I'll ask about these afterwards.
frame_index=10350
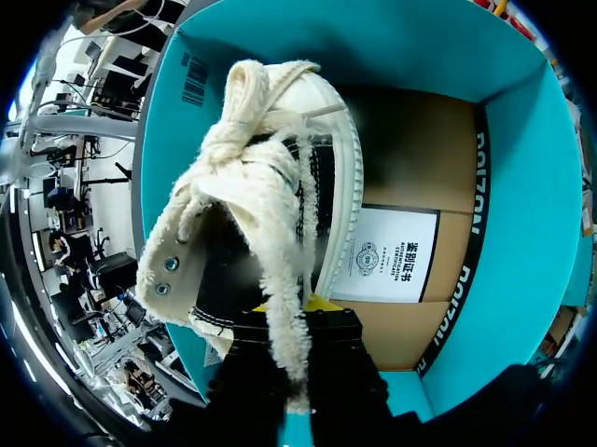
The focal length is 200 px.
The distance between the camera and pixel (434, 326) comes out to 0.189 metres.
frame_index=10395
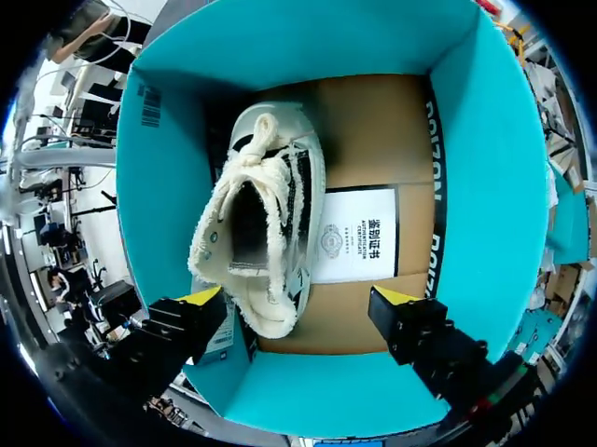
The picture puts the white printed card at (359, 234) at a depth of 0.219 metres.
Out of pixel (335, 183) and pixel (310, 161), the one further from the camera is pixel (335, 183).
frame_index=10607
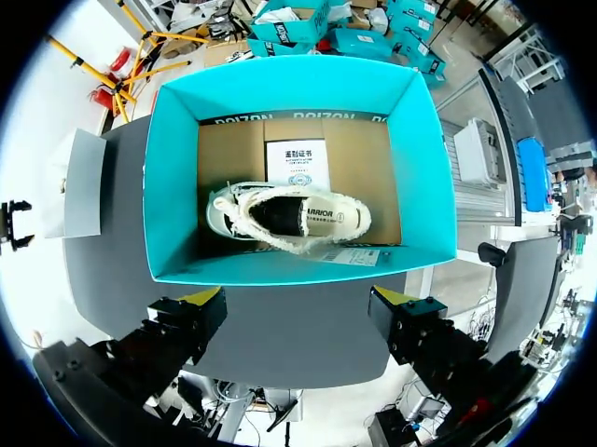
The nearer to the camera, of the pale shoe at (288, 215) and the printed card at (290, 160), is the pale shoe.
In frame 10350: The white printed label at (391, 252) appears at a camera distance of 0.200 metres.
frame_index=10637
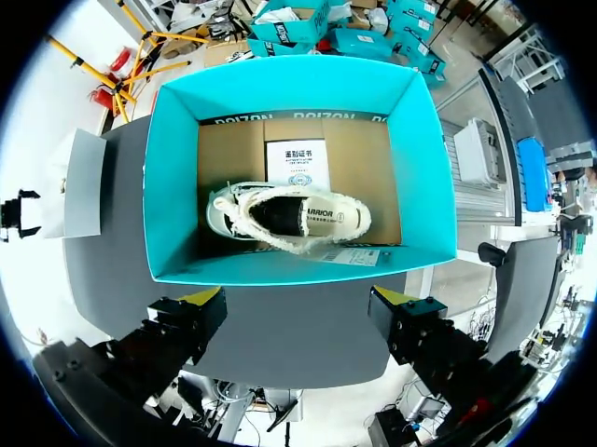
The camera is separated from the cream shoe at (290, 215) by 0.278 metres.
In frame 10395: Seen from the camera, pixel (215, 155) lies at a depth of 0.205 metres.
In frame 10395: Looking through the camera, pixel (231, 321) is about 0.209 metres away.
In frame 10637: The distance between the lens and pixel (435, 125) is 0.206 metres.
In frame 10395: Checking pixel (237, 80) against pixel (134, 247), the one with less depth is pixel (134, 247).
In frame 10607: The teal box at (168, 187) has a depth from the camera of 0.243 metres.
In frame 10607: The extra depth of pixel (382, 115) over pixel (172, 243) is 0.073 metres.
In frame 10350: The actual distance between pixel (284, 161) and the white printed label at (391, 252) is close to 0.170 metres.
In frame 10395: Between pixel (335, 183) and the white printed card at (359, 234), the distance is 0.064 metres.
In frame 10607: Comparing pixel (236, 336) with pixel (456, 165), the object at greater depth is pixel (456, 165).
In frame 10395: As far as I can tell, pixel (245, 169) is 0.143 metres from the camera.
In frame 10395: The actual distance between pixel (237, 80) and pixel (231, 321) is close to 0.280 metres.
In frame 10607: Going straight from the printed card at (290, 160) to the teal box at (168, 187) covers 0.215 metres.
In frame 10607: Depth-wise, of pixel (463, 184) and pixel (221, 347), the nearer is pixel (221, 347).
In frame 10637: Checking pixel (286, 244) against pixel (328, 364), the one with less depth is pixel (286, 244).
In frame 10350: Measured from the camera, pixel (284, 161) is 0.084 metres away.
